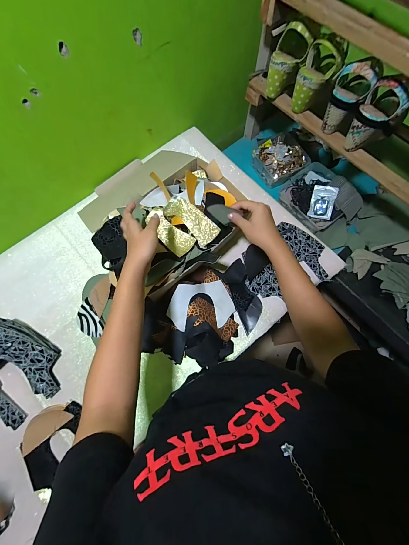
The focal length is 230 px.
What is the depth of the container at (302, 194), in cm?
75.9
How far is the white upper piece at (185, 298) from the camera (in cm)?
56.2
